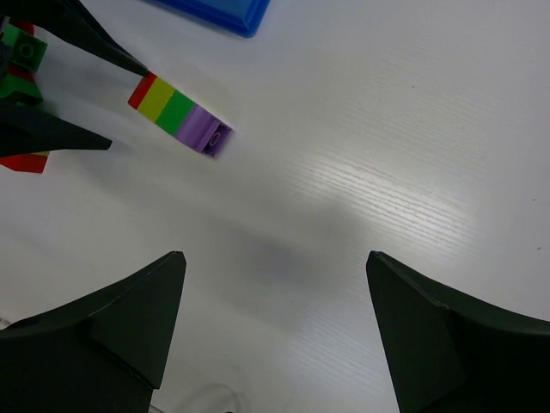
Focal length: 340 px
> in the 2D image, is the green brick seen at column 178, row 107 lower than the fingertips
no
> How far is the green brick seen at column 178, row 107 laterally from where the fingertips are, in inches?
left 3.0 inches
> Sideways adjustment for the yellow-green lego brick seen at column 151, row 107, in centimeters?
left 9.8 centimeters
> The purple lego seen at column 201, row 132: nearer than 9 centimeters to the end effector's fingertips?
no
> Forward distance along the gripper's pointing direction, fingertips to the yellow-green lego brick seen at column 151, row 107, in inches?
6.1 inches
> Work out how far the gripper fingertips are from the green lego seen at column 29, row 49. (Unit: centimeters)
36.3 centimeters
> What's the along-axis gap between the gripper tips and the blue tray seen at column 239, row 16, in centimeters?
23.2 centimeters
